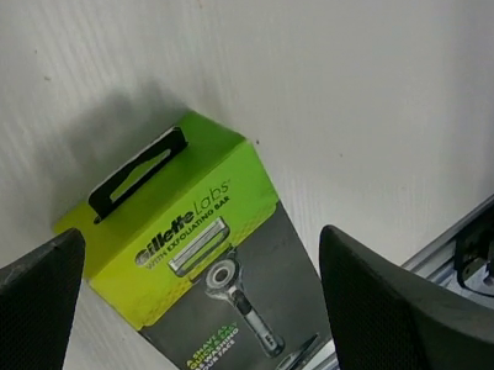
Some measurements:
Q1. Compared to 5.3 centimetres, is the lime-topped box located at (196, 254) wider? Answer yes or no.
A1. Yes

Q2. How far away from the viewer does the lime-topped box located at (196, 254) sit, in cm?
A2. That's 23.4 centimetres.

